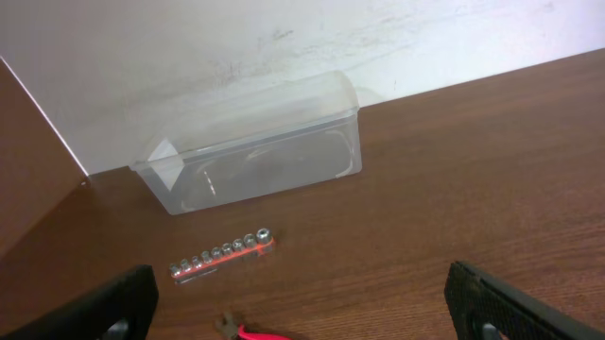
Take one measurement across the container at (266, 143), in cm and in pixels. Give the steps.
True span ~ 30.2 cm
Edges: (140, 175), (356, 119)
Apparent span = sqrt((356 - 140)**2 + (175 - 119)**2) = 223 px
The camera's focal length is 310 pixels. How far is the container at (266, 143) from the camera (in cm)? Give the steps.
Depth = focal length * true span / apparent span = 310 * 30.2 / 223 = 42.0 cm
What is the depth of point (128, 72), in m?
0.59
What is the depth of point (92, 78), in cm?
59.2
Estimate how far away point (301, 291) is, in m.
0.29
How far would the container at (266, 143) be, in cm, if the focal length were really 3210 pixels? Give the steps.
Depth = focal length * true span / apparent span = 3210 * 30.2 / 223 = 434.7 cm
